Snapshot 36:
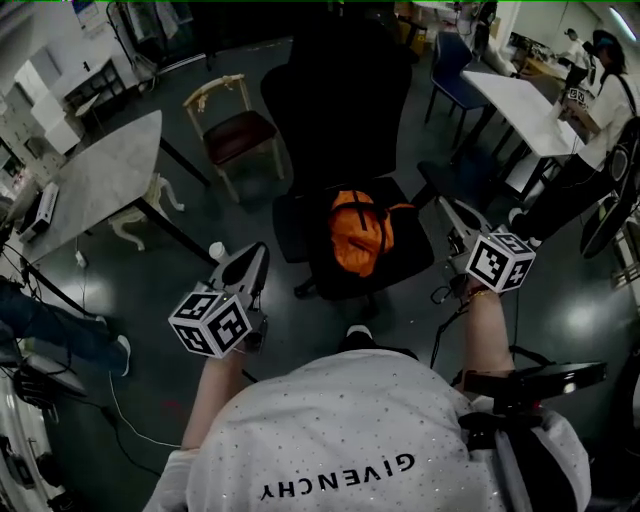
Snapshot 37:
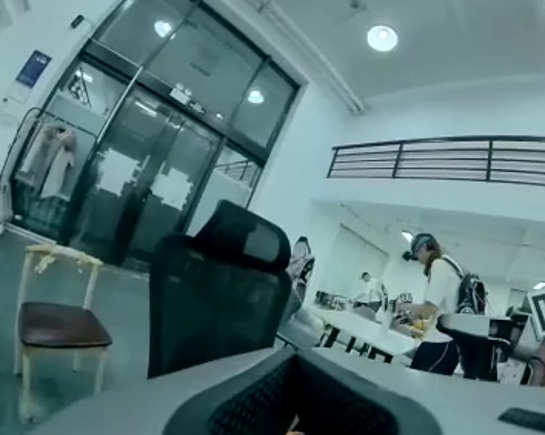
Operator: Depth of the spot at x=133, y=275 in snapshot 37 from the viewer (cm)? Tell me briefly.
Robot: Approximately 322 cm.
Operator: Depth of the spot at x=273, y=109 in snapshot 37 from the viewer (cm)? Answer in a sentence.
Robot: That's 462 cm.
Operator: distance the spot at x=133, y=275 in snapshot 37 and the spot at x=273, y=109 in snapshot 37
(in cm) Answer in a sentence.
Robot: My estimate is 398 cm.
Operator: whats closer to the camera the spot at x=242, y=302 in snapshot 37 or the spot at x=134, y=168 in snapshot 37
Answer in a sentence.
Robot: That's the spot at x=242, y=302 in snapshot 37.
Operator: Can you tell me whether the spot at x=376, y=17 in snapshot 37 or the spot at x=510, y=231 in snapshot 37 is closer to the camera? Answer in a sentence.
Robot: The closer one is the spot at x=510, y=231 in snapshot 37.
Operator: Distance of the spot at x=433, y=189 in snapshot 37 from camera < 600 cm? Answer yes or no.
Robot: yes
